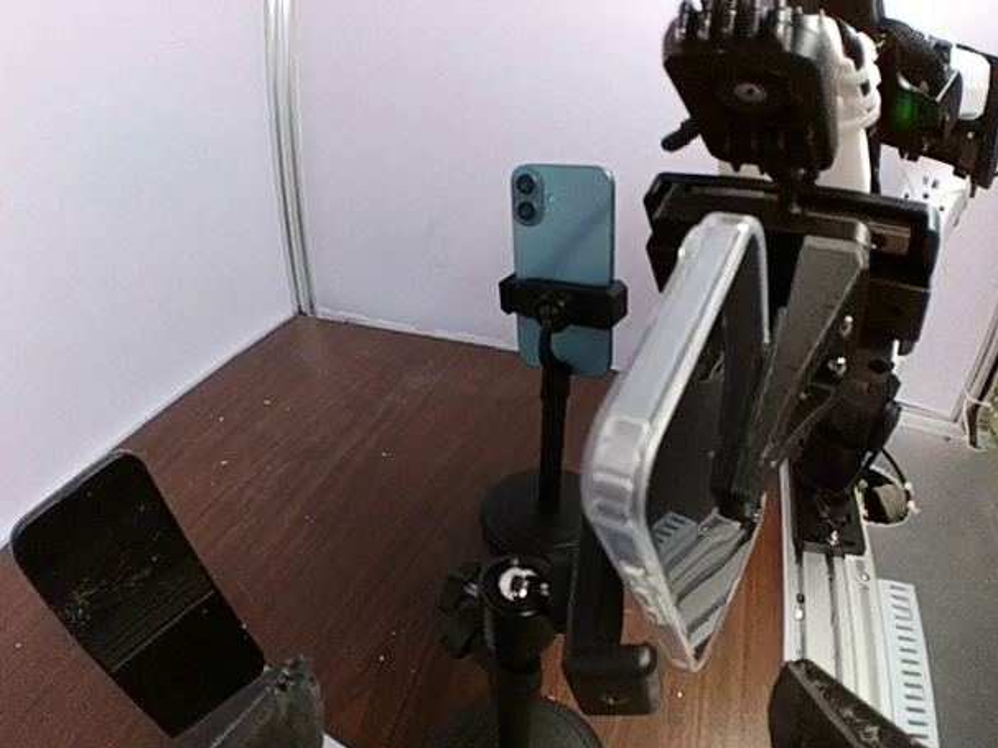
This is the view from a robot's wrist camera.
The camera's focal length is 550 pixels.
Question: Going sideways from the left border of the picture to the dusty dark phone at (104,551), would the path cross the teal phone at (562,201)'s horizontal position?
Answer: no

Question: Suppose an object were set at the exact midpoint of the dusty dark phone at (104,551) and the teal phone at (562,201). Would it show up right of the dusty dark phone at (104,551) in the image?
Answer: yes

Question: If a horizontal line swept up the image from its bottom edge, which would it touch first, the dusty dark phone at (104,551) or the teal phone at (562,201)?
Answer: the dusty dark phone

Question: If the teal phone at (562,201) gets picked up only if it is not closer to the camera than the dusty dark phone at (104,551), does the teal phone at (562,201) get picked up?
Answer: yes

